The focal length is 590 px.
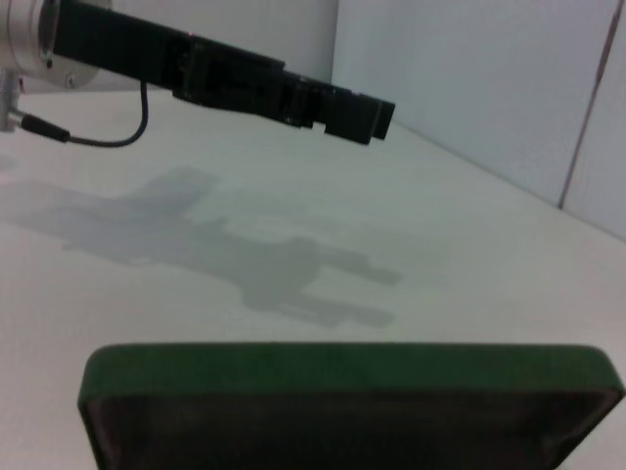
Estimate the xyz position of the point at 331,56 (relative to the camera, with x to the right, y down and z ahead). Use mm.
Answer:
(15, -234, 773)

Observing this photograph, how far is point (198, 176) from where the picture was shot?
499mm

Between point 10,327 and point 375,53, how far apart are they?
1.677ft

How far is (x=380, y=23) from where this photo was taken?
0.666 metres

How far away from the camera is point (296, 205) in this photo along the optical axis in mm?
468

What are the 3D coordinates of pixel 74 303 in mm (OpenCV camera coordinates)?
(-135, 37, 330)

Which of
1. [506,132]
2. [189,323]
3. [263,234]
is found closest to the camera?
[189,323]

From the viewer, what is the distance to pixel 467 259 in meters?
0.421

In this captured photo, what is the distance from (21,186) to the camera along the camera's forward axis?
453 millimetres

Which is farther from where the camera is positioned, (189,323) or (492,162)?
(492,162)

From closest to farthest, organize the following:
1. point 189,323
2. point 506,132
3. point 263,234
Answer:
point 189,323 < point 263,234 < point 506,132

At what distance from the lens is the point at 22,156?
1.652 ft

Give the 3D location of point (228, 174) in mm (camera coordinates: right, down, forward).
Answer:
(-78, -53, 509)

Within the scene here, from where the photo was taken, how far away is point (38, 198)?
1.440 feet

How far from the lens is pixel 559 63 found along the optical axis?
1.568ft

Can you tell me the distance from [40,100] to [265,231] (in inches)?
14.00

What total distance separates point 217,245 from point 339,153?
0.726 feet

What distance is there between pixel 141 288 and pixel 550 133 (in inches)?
13.95

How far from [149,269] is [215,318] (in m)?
0.066

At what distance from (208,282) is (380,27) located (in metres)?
0.428

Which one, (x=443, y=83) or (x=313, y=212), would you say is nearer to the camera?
(x=313, y=212)

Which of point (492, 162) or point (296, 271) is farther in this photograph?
point (492, 162)

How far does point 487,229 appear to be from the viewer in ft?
1.530
